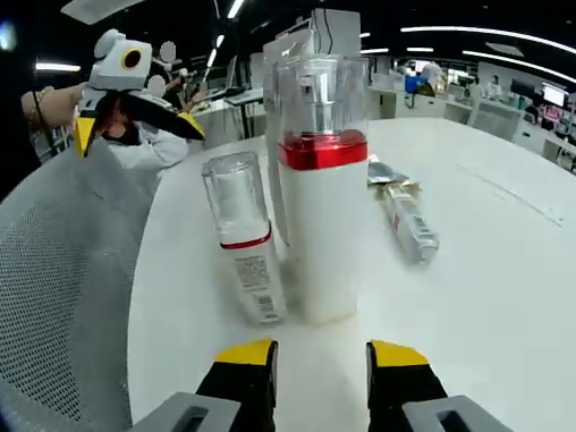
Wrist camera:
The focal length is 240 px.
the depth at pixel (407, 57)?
Roughly 4.162 m.

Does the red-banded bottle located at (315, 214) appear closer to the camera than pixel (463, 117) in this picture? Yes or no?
Yes.

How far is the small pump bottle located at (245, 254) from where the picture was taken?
0.127 m, roughly.

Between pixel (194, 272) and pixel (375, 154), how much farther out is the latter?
0.232 m more distance.

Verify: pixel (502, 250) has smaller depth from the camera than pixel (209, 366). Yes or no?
No.

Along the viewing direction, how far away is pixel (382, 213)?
Somewhere near 0.277 m.

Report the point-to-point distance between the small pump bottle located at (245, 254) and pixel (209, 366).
~0.096 m

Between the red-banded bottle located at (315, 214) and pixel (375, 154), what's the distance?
~0.410 m

